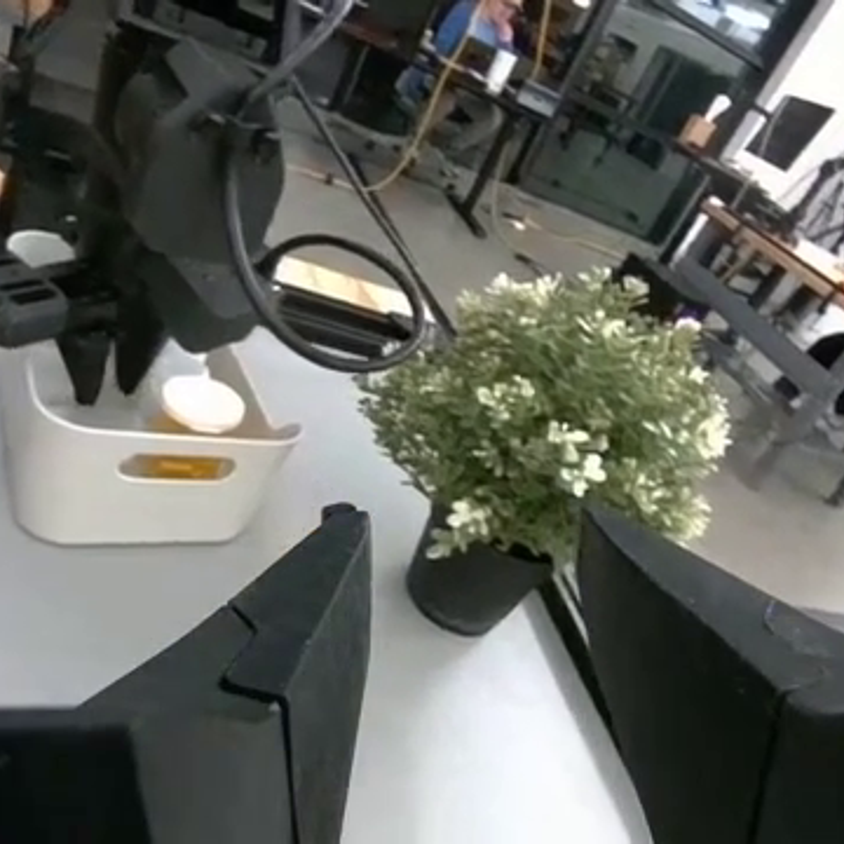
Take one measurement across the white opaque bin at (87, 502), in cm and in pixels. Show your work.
True span ≈ 13.5 cm
Opposite edges: (8, 445), (291, 445)
Apparent span = 291 - 8 = 283 px
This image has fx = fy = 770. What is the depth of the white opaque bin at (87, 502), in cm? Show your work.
Distance = focal length × true span / apparent span = 770 × 13.5 / 283 = 36.7 cm
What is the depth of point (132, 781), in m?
0.035
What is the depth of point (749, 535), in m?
2.624
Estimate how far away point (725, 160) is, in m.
3.930
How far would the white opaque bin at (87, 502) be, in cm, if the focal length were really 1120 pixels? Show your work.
Distance = focal length × true span / apparent span = 1120 × 13.5 / 283 = 53.4 cm
